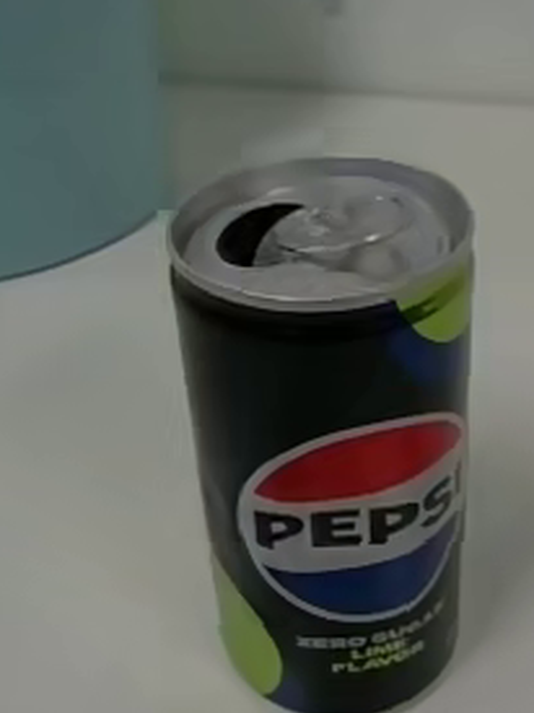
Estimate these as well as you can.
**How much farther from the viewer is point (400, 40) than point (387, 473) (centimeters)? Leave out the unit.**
30.0

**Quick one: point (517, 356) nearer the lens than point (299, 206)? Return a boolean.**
false

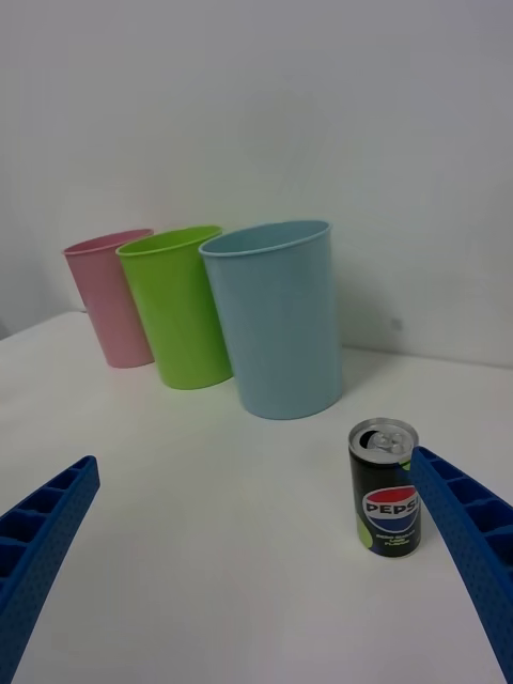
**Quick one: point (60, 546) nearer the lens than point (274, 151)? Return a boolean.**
true

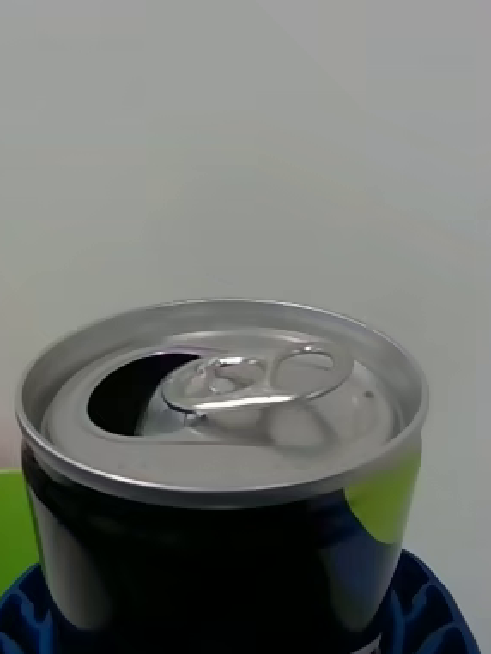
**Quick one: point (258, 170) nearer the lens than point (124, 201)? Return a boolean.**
true

